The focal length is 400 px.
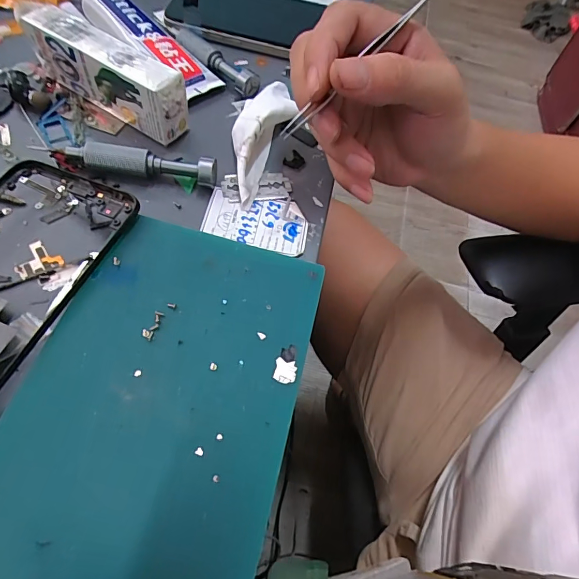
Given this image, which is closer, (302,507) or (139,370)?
(139,370)

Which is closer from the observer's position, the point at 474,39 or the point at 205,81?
the point at 205,81

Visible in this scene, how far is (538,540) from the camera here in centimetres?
26.6

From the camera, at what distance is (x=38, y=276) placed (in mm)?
201

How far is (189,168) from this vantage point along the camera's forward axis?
0.24 m

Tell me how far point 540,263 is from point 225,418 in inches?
14.34

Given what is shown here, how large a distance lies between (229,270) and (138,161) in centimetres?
9.4

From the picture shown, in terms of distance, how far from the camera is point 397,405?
432 millimetres

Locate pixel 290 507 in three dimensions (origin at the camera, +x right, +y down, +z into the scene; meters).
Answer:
(0.001, 0.433, 0.802)

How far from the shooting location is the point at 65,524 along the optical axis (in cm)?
13.9

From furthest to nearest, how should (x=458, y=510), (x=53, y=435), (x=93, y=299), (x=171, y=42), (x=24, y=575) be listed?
1. (x=458, y=510)
2. (x=171, y=42)
3. (x=93, y=299)
4. (x=53, y=435)
5. (x=24, y=575)

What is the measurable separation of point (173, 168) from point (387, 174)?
0.475 ft

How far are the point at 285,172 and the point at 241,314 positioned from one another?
0.370ft

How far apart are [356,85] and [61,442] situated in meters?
0.20

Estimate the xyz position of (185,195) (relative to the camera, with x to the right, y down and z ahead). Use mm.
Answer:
(-62, -56, 240)

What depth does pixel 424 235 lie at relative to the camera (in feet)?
3.72

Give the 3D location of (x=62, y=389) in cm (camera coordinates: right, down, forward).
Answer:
(-9.0, 4.0, 15.9)

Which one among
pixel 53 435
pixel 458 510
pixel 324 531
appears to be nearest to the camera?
pixel 53 435

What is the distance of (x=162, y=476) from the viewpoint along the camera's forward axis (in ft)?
0.49

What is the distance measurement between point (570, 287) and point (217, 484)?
0.39 metres

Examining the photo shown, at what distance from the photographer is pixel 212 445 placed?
157 millimetres

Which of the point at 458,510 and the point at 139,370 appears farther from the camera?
the point at 458,510

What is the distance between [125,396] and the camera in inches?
6.37
